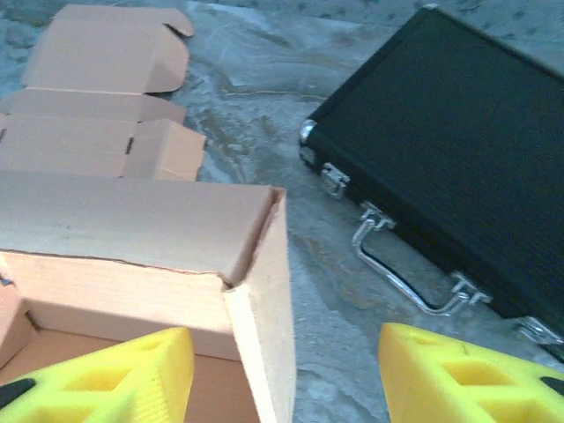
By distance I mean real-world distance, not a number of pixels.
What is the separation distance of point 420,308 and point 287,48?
0.328m

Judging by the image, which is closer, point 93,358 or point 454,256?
point 93,358

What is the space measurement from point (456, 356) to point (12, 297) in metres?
0.194

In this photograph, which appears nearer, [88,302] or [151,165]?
[88,302]

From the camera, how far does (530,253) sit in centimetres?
25.1

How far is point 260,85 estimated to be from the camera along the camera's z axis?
39.9cm

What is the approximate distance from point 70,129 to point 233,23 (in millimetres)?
235

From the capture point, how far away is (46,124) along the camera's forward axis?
370 mm

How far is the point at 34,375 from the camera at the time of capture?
67 millimetres

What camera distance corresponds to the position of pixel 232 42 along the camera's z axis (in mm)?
425

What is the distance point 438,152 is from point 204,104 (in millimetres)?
256

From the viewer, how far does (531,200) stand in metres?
0.265

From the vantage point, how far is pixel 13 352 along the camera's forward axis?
6.76 inches

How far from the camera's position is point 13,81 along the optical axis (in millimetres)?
419

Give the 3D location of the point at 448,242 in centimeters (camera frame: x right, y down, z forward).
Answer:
(12.7, 2.4, 26.3)

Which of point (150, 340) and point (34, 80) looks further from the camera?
point (34, 80)

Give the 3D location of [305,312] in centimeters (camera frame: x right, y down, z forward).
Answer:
(2.0, 9.0, 30.7)

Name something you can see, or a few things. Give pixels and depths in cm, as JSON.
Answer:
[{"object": "flat blank", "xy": [97, 97], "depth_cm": 38.1}, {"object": "black case", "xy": [459, 150], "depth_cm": 28.4}]
